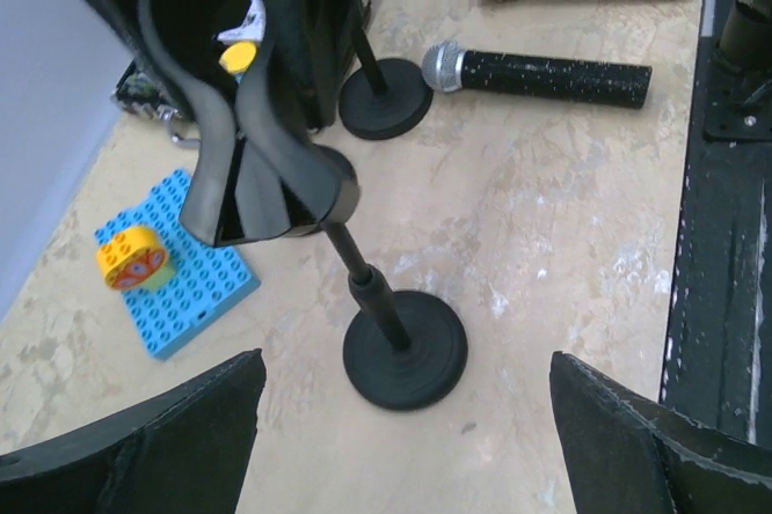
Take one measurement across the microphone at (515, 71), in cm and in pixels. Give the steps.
True size ≈ 22.6 cm
Opposite edges: (422, 64), (648, 83)
Size in the image = √((648 − 422)² + (83 − 64)²) = 227 px
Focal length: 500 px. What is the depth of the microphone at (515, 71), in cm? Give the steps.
Depth = focal length × true size ÷ size in the image = 500 × 22.6 ÷ 227 = 49.8 cm
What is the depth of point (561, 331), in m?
0.426
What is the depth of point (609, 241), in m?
0.448
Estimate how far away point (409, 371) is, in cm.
42.9
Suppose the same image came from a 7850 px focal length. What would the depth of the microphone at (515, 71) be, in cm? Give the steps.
Depth = focal length × true size ÷ size in the image = 7850 × 22.6 ÷ 227 = 781.5 cm
